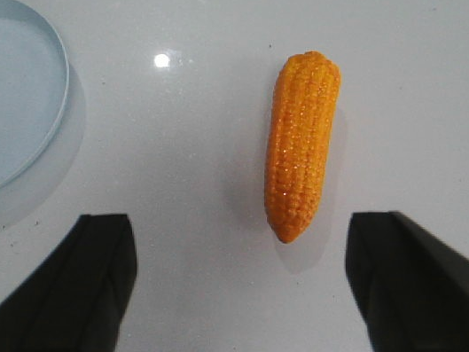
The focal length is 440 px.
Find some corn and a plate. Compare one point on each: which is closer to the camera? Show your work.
Corn: at (307, 88), depth ≈ 30.4 cm
Plate: at (9, 70), depth ≈ 36.2 cm
Depths: 30.4 < 36.2
Closer to the camera: corn
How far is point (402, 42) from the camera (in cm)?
36.5
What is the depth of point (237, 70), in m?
0.358
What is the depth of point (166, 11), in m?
0.382
